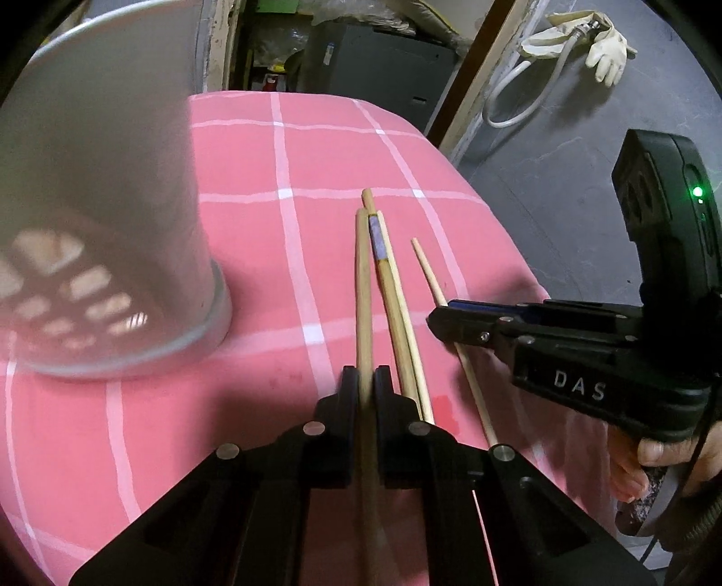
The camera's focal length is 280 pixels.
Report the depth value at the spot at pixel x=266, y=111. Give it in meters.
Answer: 0.233 m, roughly.
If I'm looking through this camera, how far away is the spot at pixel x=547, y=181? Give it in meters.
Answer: Depth: 0.589 m.
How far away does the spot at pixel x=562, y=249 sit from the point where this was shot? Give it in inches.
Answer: Maybe 23.3 in.
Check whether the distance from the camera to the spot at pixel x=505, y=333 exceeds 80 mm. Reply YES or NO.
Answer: YES
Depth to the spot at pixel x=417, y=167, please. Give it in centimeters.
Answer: About 24.2 cm.
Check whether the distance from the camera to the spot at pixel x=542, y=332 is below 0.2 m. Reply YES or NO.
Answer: YES
